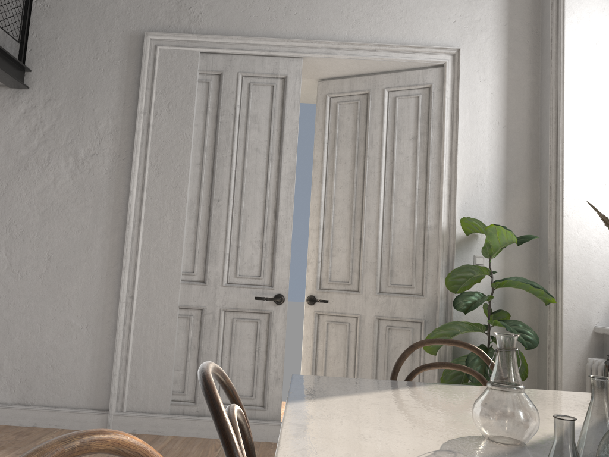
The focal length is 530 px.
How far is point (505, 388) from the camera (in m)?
1.04
